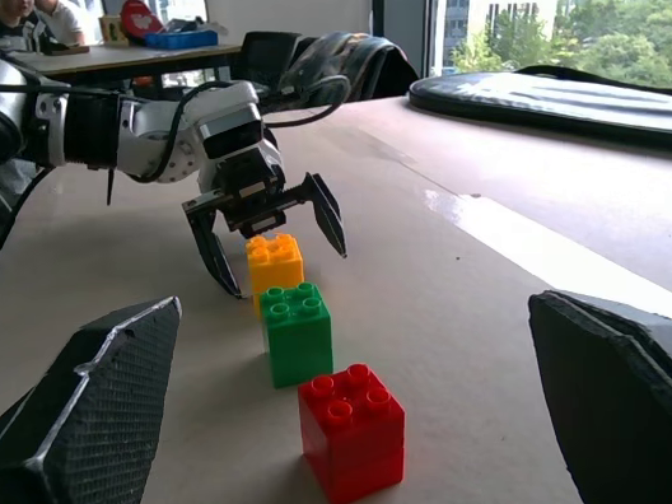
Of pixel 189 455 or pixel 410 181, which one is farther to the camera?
pixel 410 181

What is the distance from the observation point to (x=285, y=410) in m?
0.235

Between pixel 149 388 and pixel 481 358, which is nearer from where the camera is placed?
pixel 149 388

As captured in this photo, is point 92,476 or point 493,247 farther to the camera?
point 493,247

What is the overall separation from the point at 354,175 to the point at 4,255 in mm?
323

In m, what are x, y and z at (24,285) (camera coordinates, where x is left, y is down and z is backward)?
(0.221, 0.024, -0.346)

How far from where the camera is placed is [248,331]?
0.952ft

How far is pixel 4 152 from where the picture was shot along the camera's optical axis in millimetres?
340

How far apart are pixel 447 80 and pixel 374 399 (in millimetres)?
758

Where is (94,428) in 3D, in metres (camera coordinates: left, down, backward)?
(0.032, 0.023, -0.064)

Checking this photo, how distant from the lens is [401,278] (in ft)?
1.095

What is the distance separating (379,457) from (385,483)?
0.049 feet

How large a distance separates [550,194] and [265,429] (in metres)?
0.340

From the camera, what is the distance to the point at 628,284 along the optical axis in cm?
31.3

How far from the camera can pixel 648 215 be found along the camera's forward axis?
40.0 centimetres

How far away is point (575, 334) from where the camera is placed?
83 millimetres

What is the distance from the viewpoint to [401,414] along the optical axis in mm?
182

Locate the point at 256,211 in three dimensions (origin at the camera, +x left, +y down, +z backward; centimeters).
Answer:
(5.7, -2.8, -35.7)

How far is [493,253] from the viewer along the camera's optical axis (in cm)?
35.7

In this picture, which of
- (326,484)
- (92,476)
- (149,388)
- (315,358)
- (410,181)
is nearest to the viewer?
(92,476)

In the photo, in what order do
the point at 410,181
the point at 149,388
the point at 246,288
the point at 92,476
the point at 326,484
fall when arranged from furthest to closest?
the point at 410,181 > the point at 246,288 > the point at 326,484 > the point at 149,388 > the point at 92,476

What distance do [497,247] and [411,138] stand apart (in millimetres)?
306

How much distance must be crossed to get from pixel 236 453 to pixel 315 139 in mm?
495
